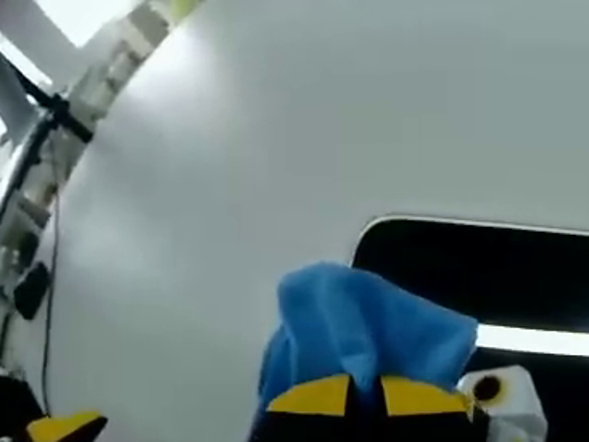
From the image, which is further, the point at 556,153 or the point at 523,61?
the point at 523,61

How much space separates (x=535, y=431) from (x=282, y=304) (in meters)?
0.111

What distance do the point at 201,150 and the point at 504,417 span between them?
0.930ft

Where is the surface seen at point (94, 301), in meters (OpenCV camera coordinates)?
(-0.195, 0.074, 0.279)

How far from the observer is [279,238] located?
0.633 feet

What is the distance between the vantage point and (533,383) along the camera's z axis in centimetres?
9.1

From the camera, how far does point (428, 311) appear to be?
0.115 metres

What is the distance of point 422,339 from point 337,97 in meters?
0.178

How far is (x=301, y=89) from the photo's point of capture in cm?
25.6

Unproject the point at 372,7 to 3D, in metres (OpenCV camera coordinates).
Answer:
(0.068, -0.211, 0.279)

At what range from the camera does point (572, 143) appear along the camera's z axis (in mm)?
126

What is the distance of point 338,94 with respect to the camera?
23.1 centimetres

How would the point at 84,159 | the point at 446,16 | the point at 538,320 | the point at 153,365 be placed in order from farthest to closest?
the point at 84,159 > the point at 446,16 > the point at 153,365 > the point at 538,320

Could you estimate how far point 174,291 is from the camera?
22.0 centimetres

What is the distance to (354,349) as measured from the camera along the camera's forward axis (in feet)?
0.360

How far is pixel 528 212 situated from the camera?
126 millimetres

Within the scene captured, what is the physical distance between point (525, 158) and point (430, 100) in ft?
0.234

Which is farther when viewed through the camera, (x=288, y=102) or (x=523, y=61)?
(x=288, y=102)

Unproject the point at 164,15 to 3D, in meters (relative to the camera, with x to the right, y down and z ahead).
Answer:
(-1.705, -2.507, 3.431)

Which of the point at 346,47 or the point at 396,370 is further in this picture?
the point at 346,47

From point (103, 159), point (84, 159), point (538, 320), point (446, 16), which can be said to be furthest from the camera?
point (84, 159)

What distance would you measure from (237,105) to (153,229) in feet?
0.430

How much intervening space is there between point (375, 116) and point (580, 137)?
0.405 ft
